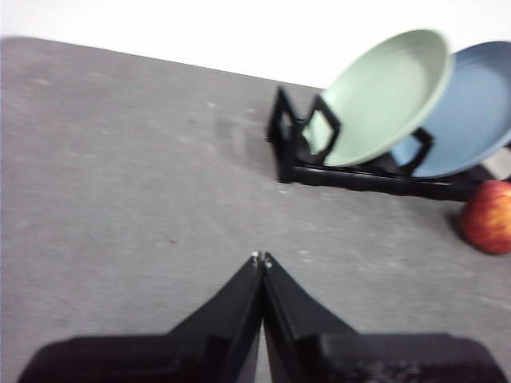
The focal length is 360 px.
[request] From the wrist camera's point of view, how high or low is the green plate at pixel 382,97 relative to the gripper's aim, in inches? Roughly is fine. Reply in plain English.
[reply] The green plate at pixel 382,97 is 1 inch up.
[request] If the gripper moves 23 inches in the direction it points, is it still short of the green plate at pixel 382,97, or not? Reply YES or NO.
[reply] NO
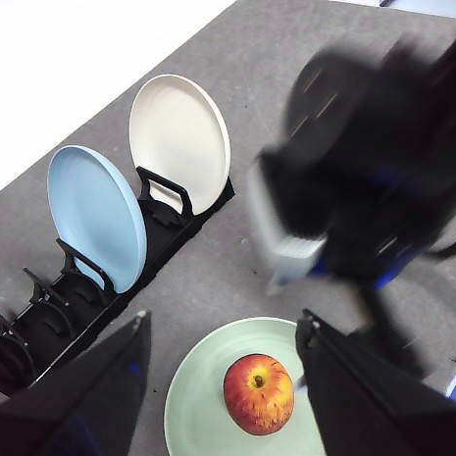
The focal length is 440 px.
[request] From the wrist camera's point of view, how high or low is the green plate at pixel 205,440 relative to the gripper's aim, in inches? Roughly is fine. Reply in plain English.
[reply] The green plate is 12 inches down.
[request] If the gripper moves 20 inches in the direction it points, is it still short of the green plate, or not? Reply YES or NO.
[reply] NO
